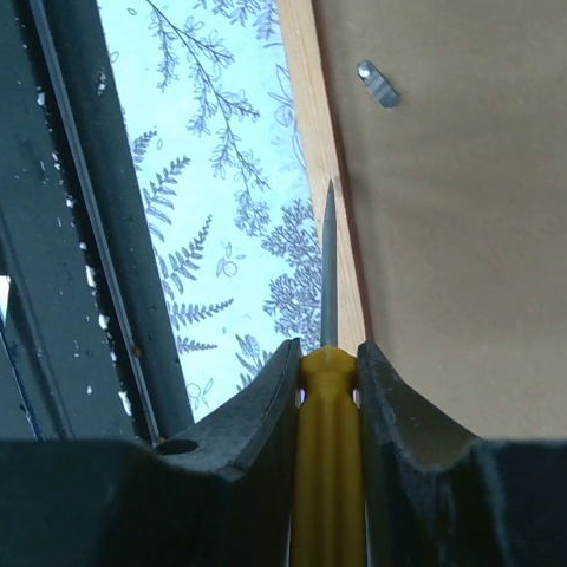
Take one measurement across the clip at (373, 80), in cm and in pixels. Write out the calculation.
True size ≈ 2.3 cm
Edges: (360, 61), (393, 107)
Size in pixels = √((393 − 360)² + (107 − 61)²) = 57 px
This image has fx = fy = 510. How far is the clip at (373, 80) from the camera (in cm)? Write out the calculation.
Distance = focal length × true size / size in pixels = 510 × 2.3 / 57 = 20.6 cm
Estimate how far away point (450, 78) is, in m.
0.21
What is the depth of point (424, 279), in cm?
23.5
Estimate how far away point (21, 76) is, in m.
0.24
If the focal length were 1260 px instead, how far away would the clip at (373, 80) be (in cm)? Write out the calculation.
Distance = focal length × true size / size in pixels = 1260 × 2.3 / 57 = 50.8 cm
